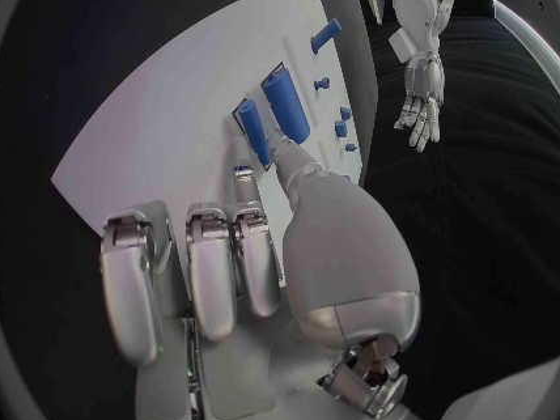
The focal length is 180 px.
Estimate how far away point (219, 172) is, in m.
0.14
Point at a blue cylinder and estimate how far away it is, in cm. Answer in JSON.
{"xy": [279, 88], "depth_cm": 14.6}
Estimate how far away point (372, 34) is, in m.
1.68
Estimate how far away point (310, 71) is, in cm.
22.3
